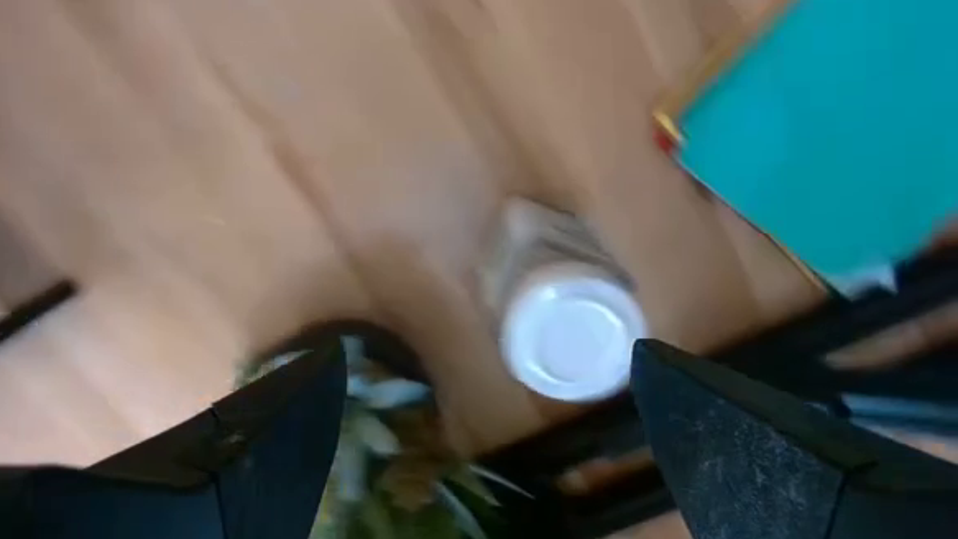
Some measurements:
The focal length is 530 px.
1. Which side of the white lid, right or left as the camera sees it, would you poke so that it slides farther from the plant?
left
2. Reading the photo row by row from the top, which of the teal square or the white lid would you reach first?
the teal square
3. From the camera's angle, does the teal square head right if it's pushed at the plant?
no
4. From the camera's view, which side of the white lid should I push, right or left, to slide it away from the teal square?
right
